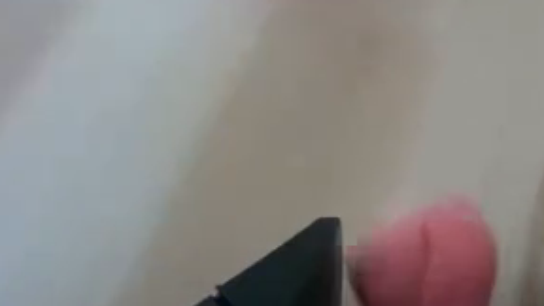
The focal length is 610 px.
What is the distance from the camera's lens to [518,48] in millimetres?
138

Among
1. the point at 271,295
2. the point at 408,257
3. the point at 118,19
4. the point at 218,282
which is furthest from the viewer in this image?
the point at 118,19

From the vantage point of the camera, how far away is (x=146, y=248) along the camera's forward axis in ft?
0.43

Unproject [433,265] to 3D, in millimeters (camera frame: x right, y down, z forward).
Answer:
(26, 18, 96)

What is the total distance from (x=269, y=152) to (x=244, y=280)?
2.23 inches

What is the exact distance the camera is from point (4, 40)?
165 mm

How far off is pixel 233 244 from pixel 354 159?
31 millimetres

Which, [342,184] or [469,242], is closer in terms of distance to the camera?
[469,242]

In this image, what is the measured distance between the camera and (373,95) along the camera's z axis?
0.454 feet

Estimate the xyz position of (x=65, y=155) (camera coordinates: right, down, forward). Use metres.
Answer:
(-0.044, 0.001, 0.144)

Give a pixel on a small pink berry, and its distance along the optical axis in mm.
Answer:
(425, 278), 97 mm

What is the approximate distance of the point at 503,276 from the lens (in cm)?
11.3

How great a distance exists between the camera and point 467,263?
95 millimetres

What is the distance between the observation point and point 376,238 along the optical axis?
0.12 meters

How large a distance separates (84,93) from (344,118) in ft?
0.20

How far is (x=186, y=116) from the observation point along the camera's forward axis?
14.4 centimetres

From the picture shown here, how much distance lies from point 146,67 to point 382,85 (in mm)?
56

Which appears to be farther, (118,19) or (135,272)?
(118,19)
